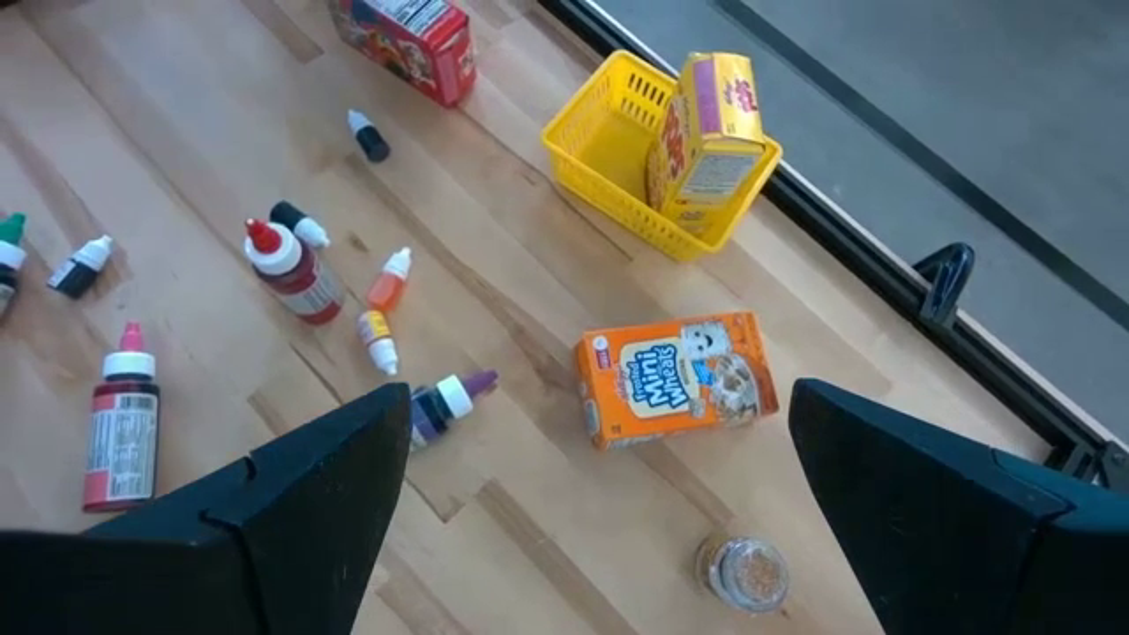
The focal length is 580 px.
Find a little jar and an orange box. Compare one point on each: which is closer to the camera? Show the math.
Little jar: pixel (743, 568), depth ≈ 32.7 cm
Orange box: pixel (680, 376), depth ≈ 37.8 cm
Comparison: 32.7 < 37.8
Closer: little jar
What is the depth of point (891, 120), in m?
1.633
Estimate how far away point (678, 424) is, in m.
0.368
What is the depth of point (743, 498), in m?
0.396
